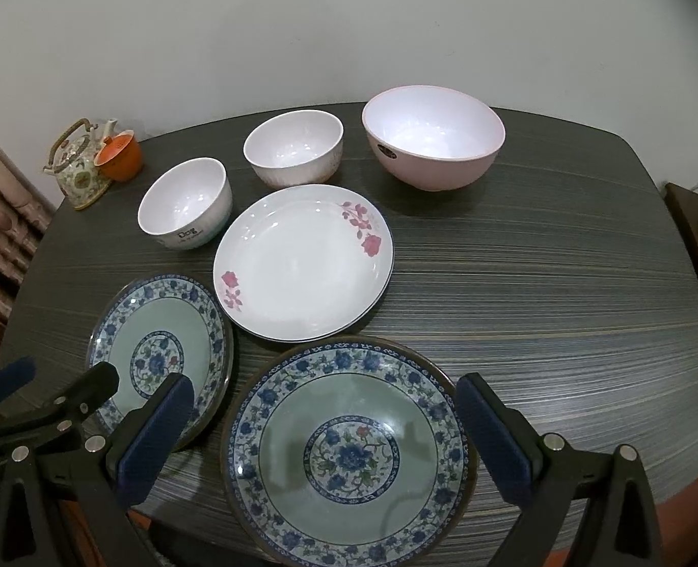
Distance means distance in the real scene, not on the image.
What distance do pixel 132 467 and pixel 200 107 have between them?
558 millimetres

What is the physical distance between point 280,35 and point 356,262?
35.2cm

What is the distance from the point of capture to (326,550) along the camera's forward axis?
169 millimetres

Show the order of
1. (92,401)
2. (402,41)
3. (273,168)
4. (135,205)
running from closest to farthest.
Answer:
(92,401)
(273,168)
(402,41)
(135,205)

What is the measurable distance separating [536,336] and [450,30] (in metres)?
0.41

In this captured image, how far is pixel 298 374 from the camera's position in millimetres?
239

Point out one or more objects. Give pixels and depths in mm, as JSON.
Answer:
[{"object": "dark streaked table", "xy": [554, 295], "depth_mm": 262}, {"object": "pink bowl", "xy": [433, 137], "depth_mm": 334}, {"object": "white plate", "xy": [303, 260], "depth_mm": 299}]

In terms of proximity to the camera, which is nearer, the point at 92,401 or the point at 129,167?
the point at 92,401

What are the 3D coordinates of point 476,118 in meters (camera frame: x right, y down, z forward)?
(0.145, -0.182, 0.297)

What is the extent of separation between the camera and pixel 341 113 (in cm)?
42.8

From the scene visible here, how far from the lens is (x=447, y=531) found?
0.16m

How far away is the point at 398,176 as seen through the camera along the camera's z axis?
0.979 ft

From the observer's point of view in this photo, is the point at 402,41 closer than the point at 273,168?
No

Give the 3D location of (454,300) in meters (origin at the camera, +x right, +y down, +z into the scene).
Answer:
(0.094, 0.015, 0.272)

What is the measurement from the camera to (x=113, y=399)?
0.24 meters

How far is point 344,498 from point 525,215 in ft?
1.08

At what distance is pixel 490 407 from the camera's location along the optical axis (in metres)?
0.09

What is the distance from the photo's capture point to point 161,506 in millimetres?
197
